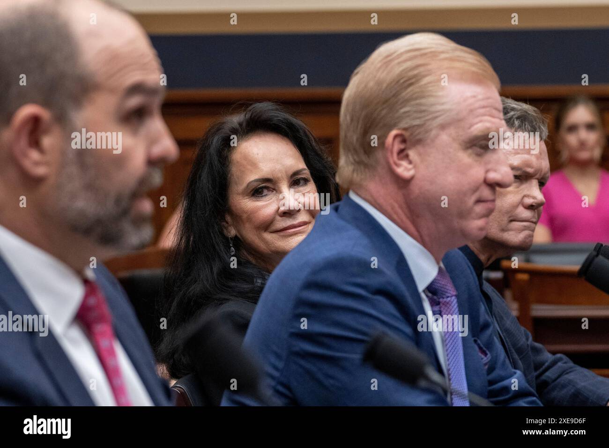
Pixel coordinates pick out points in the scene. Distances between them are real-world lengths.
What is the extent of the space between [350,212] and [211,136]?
0.91 m

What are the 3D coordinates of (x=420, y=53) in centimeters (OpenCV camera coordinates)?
(18, -27, 128)

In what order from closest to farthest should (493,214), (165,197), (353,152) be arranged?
(353,152) < (493,214) < (165,197)

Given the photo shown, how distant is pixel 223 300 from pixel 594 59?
160 inches

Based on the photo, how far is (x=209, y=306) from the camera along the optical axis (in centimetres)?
179

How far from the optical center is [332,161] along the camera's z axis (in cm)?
230

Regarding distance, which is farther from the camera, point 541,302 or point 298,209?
point 541,302

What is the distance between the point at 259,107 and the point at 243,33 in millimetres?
3155

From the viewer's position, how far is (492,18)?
202 inches

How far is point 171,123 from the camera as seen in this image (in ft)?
16.7

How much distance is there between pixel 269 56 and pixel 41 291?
4.42 m

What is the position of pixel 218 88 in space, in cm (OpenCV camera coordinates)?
(-55, -86, 516)

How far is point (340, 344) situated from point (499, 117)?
1.48 ft

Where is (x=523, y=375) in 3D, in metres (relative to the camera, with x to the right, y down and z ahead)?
(0.47, 0.33, 1.76)

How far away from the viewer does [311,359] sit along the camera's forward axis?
1.19m

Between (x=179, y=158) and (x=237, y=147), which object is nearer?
(x=237, y=147)

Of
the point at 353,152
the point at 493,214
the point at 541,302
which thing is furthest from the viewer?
the point at 541,302

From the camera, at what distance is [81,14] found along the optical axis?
0.88 metres

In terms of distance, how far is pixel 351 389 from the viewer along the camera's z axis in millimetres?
1161

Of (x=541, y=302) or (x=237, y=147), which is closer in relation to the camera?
(x=237, y=147)

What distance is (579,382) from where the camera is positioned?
188 cm

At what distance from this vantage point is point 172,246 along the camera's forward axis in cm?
229

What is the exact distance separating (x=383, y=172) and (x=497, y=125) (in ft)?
0.64
